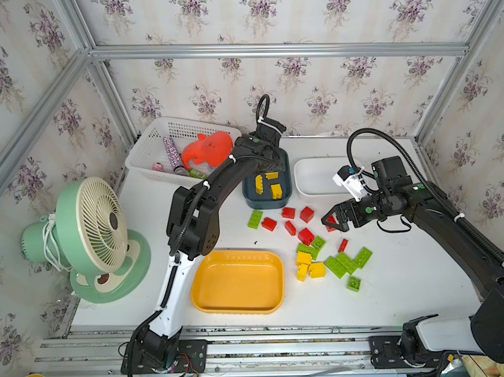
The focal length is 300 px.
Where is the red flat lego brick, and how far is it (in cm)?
(288, 226), 96.2 cm
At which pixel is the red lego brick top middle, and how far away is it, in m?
(307, 214), 0.977 m
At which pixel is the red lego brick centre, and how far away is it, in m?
(305, 236), 0.938 m
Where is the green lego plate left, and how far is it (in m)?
(254, 222), 0.995 m
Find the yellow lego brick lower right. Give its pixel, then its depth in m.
(316, 270), 0.870 m
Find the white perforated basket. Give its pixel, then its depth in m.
(146, 148), 1.103 m
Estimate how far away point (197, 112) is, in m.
1.208
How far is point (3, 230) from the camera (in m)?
0.673
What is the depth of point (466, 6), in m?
0.915
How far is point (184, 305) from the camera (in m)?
0.614
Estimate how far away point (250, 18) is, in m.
0.964
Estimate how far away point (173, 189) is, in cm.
106.9
